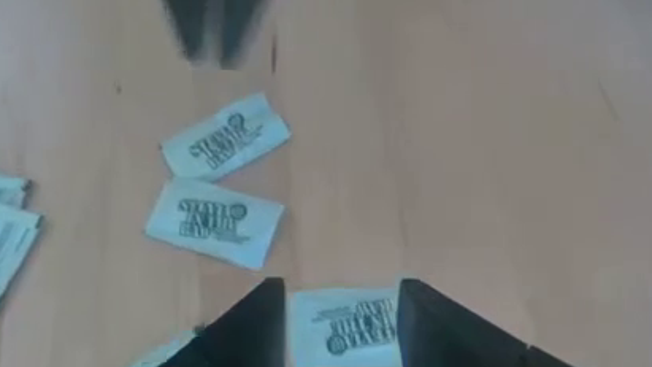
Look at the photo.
The overall length of the pale sachet at (224, 142) works out to 6.0 centimetres.
The scene depth at the pale sachet at (224, 142) is 26.7 centimetres.
